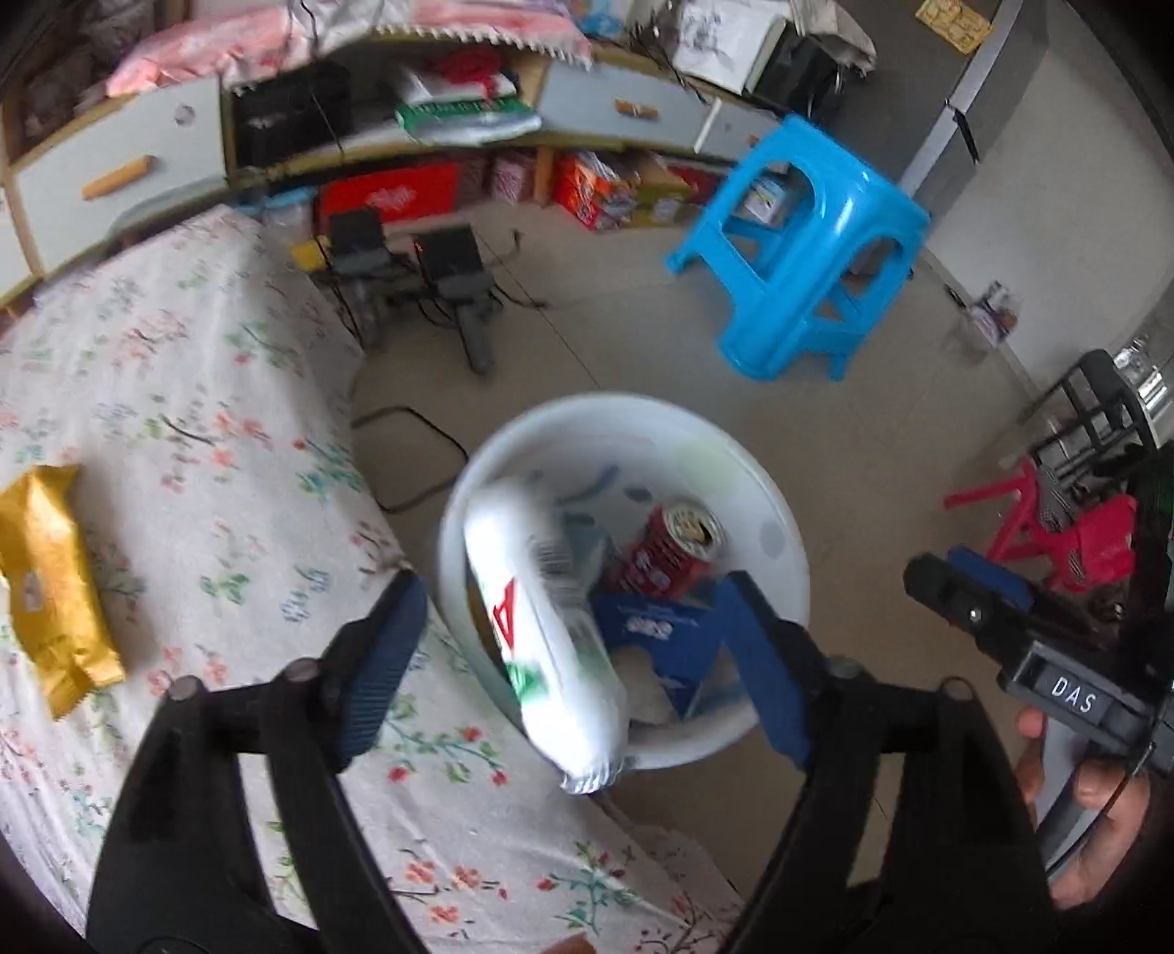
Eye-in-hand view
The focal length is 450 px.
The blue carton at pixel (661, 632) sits 24.0 cm from the camera.
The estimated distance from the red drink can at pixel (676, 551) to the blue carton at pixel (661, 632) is 4.7 cm.
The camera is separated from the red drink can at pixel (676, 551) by 24.9 cm.
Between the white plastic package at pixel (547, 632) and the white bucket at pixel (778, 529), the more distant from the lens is the white bucket.
